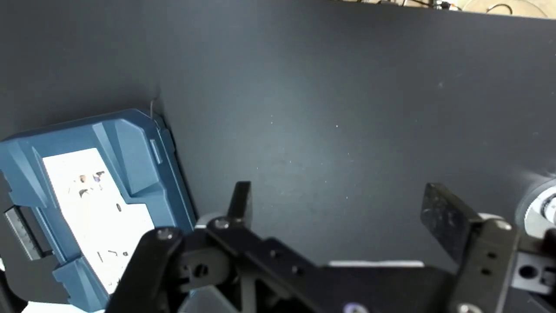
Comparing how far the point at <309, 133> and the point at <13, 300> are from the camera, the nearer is the point at <309, 133>.
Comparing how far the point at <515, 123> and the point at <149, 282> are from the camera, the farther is the point at <515, 123>.
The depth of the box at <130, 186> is 538 millimeters.
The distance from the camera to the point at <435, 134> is 596 millimeters.
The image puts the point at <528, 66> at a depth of 556 millimeters.
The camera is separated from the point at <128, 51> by 547 millimeters.
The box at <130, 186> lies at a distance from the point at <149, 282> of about 501 millimeters.
